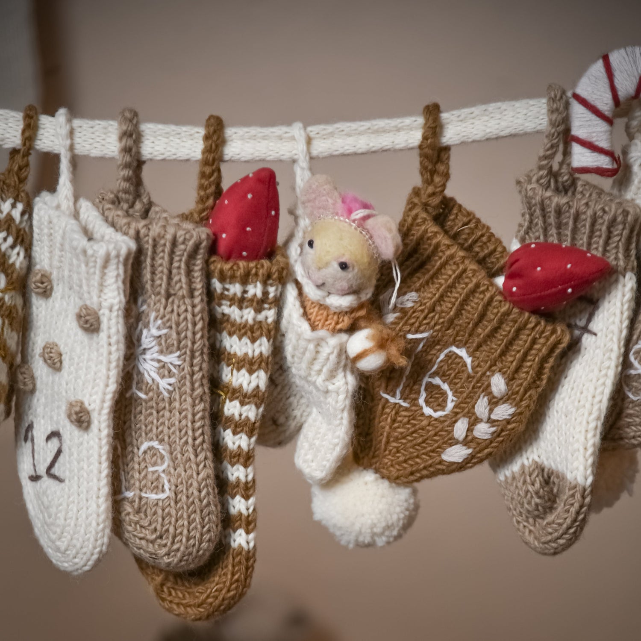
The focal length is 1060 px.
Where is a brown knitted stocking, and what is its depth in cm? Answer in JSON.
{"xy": [233, 416], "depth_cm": 42.8}
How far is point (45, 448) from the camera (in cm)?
42.8
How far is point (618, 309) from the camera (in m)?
0.421
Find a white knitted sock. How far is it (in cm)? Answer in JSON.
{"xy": [70, 372], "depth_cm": 41.5}
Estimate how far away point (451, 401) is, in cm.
43.2
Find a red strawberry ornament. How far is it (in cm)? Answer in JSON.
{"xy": [551, 275], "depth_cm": 40.4}
